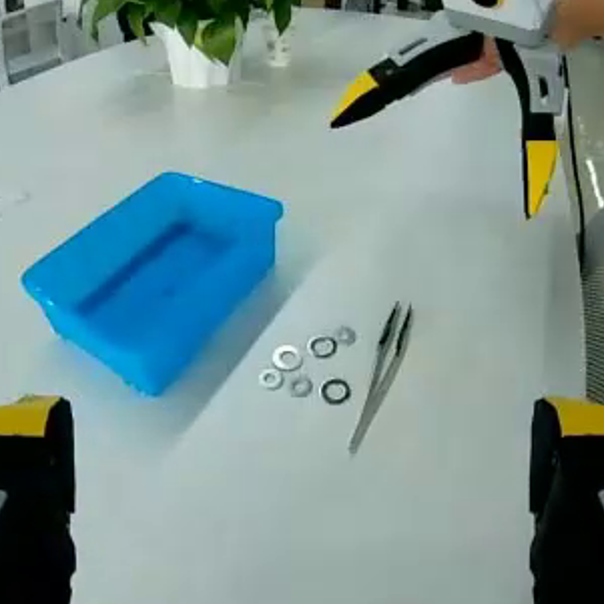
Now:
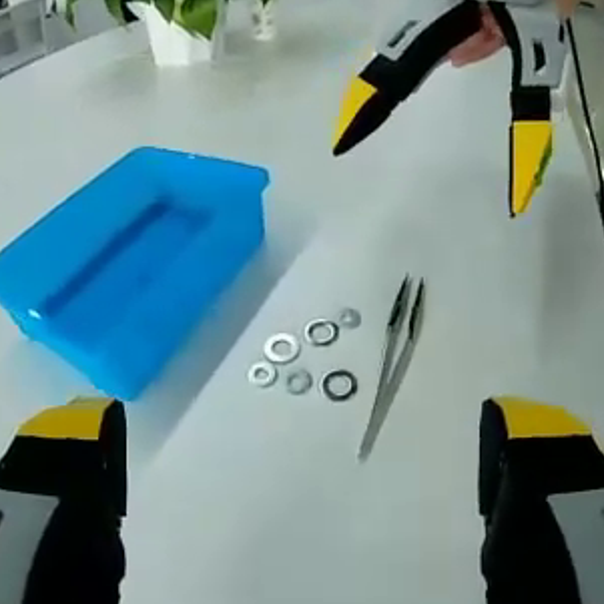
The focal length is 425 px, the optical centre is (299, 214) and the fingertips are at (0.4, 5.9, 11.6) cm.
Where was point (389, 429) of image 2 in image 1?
[375, 431]
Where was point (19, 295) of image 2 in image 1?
[58, 297]
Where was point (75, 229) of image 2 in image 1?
[108, 244]
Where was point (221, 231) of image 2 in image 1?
[237, 255]
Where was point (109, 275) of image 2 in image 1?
[136, 285]
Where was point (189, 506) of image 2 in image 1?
[203, 488]
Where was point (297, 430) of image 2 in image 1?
[299, 429]
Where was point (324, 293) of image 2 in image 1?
[325, 313]
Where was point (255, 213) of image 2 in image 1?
[268, 241]
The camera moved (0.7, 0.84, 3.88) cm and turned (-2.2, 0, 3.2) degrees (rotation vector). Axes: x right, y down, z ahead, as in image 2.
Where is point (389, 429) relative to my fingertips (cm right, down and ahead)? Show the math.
Same point in image 1: (375, 431)
Lens distortion: too large to triangulate
Depth by eye ≈ 18.1 cm
Right of the camera ≈ 4.3 cm
Down from the camera ≈ 10.3 cm
Offset = (right, down, depth) − fingertips = (4.3, 10.3, 18.1) − (0.4, 5.9, 11.6) = (3.9, 4.4, 6.5) cm
If I closed now, would that point be between the fingertips? no
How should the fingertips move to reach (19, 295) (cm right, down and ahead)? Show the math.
Same point in image 1: (58, 297)
Lens distortion: too large to triangulate
Depth by eye ≈ 22.8 cm
Right of the camera ≈ -18.2 cm
Down from the camera ≈ 5.3 cm
Offset = (right, down, depth) − fingertips = (-18.2, 5.3, 22.8) − (0.4, 5.9, 11.6) = (-18.6, -0.6, 11.2) cm
If I closed now, would that point be between the fingertips? no
